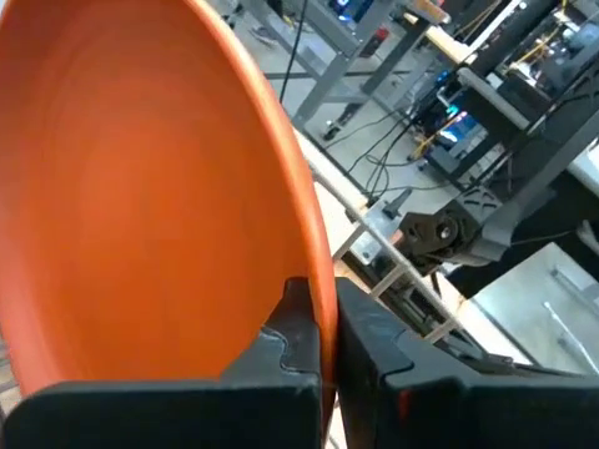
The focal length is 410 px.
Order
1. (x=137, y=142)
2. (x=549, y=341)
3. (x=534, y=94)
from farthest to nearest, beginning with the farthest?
(x=549, y=341)
(x=534, y=94)
(x=137, y=142)

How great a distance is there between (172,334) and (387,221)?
48.2cm

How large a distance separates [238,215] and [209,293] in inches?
1.26

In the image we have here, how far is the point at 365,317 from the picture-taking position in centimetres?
8.1

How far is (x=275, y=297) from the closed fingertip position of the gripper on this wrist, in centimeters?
1.7

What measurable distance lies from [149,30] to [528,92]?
889 millimetres

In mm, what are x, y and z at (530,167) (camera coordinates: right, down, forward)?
(230, -56, 410)

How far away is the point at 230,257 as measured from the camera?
13.1cm

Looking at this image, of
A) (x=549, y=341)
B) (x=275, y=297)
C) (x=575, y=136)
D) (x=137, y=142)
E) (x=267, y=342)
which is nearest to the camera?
(x=267, y=342)

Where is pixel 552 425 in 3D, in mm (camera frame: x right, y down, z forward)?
(23, 18, 37)

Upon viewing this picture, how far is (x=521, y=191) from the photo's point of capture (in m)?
0.417

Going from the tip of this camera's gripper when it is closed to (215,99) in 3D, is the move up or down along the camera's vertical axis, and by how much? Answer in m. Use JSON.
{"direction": "up", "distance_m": 0.058}

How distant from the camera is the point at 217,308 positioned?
0.137 m

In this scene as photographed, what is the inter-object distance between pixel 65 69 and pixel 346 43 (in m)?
1.915

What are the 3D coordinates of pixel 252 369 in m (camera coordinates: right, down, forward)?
(-0.007, 0.022, 0.060)

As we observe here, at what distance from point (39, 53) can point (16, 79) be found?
0.051 feet

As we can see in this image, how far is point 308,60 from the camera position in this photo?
2.173 metres

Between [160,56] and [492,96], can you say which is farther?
[492,96]

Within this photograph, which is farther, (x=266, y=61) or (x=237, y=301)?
(x=266, y=61)

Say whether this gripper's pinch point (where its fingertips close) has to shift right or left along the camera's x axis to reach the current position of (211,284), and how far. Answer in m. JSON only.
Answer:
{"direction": "left", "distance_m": 0.036}

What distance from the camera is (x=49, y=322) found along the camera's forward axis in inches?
6.77

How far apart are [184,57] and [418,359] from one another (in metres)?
0.106

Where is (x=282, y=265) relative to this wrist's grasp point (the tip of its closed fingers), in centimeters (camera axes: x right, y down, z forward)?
(-1.0, -0.8, 0.7)

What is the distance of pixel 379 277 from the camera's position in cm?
50.5

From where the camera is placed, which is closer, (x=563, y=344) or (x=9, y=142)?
(x=9, y=142)

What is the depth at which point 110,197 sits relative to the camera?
15.7 cm

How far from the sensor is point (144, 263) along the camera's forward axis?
15.3 cm
